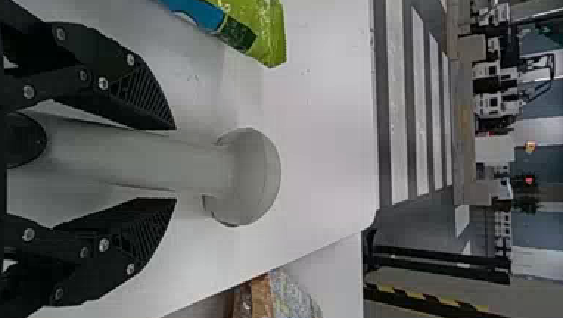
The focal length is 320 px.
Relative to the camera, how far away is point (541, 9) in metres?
11.341

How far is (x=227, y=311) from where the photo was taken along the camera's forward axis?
318mm

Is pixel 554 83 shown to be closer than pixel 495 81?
No

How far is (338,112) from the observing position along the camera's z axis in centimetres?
44.9

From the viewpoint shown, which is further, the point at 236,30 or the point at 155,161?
the point at 236,30

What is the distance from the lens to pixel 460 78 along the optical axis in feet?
20.775

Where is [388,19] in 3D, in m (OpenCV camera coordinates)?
(1.015, -1.328, 3.067)

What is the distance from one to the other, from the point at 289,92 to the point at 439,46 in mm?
5671

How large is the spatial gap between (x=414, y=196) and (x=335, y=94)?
3.540 m

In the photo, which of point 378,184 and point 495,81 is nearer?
point 378,184

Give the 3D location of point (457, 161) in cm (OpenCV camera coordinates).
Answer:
(321.8, 4.1, 589.7)

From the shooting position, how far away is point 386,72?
2970mm

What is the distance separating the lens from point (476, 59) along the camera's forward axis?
586.3cm

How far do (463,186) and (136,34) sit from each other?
6.644 meters

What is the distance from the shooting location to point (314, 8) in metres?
0.407

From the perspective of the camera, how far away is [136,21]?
0.216 metres

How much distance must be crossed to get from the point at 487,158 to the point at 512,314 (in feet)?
22.217

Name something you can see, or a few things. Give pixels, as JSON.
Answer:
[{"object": "scanner", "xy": [248, 177]}]
